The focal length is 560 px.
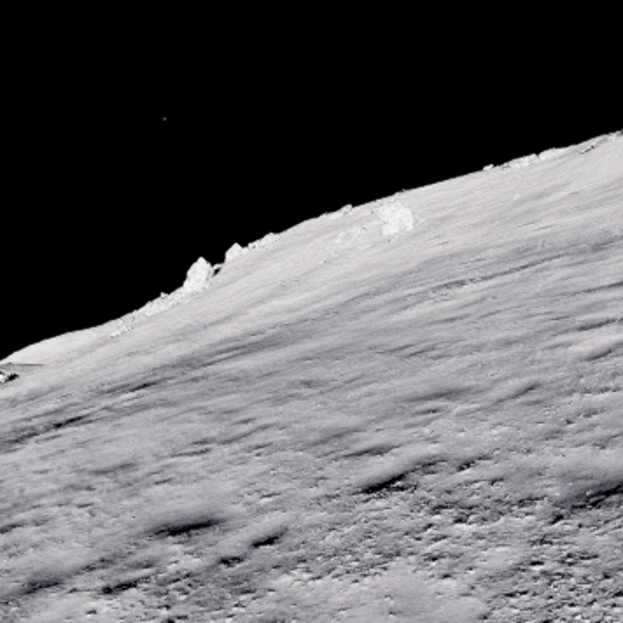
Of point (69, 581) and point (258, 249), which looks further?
point (258, 249)

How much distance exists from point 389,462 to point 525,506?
203cm

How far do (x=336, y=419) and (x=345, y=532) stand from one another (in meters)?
3.76

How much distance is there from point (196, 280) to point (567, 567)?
2212 inches

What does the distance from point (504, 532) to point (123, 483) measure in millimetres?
6517

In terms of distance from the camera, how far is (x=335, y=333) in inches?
709

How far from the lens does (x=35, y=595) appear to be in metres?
5.90

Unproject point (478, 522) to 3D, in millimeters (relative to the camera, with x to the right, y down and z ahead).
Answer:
(1387, 1749, 4708)

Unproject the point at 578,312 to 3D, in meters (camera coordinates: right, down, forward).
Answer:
(5.17, 0.01, 10.89)

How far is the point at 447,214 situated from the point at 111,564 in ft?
130

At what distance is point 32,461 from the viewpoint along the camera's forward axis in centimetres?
1318

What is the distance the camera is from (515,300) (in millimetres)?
14030

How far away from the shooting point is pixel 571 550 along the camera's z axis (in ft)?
13.1

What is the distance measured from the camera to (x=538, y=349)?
30.7ft

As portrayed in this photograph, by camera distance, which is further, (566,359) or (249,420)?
(249,420)

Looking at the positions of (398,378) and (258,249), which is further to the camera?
(258,249)

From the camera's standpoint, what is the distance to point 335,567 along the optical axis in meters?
4.68

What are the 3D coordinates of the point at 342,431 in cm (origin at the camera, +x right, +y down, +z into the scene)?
(45, 175, 826)

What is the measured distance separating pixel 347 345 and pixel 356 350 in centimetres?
119

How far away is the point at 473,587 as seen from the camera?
154 inches

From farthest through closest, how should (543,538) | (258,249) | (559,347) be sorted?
(258,249), (559,347), (543,538)

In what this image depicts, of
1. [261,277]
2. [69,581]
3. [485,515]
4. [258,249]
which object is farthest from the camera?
[258,249]

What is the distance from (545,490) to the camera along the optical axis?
192 inches
